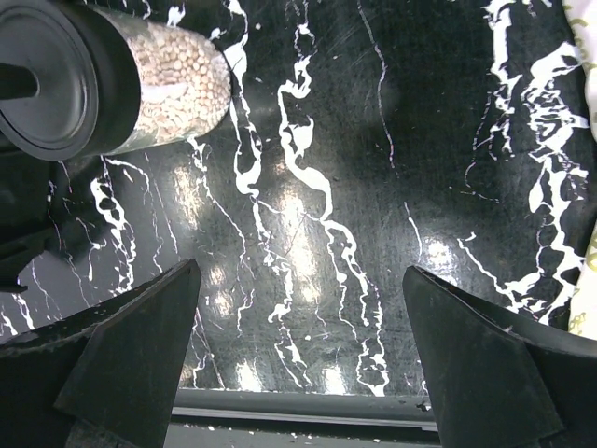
(1) Check if the spot at (401, 65) is closer to camera than the spot at (213, 181).
Solution: yes
(2) Is the spot at (301, 379) less than 60 cm from the camera?
Solution: yes
(3) Answer this for the image: the spot at (578, 301) closer to the camera than the spot at (90, 53)?
Solution: no
(4) If you stretched a string from the spot at (101, 60) straight to the spot at (90, 53), how long would it be (centimeters)? Number only.
Solution: 0.4
(5) hey which is further back, the spot at (101, 60) or the spot at (384, 278)
Solution: spot at (384, 278)
(6) what is distance between the spot at (301, 379) and the spot at (213, 181)
Use centimeters. Number only.
Solution: 17.1
